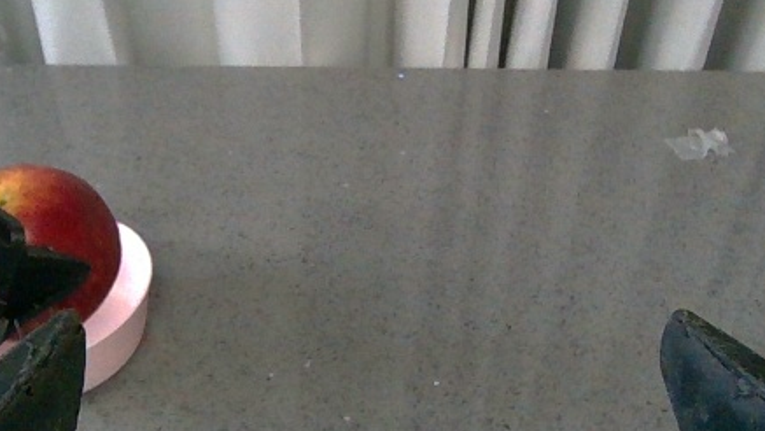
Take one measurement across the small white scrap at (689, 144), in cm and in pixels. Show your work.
Real size ~ 5.5 cm
Endpoints: (666, 144), (729, 144)
Size in pixels = 729 - 666 = 63 px
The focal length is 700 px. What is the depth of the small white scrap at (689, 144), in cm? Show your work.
Depth = focal length * real size / size in pixels = 700 * 5.5 / 63 = 61.1 cm
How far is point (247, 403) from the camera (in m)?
0.369
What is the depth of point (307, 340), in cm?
40.7
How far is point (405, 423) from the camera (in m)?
0.359
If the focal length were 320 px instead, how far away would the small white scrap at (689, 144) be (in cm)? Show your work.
Depth = focal length * real size / size in pixels = 320 * 5.5 / 63 = 27.9 cm
